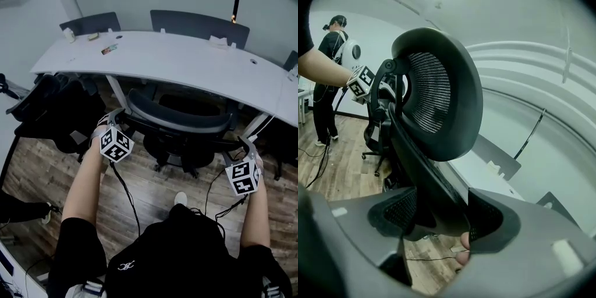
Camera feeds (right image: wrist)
Comparing the spot at column 368, row 183 and the spot at column 495, row 103, the smaller distance from the camera belongs to the spot at column 368, row 183.
Comparing the spot at column 509, row 151 and the spot at column 467, row 184, the smaller distance from the camera belongs to the spot at column 467, row 184.
The distance between the lens and the spot at column 505, row 119 is 113.4 cm.
The spot at column 504, row 97 lies at roughly 112.5 cm from the camera.
The distance from the camera to the spot at column 487, row 162 is 100.0 cm.
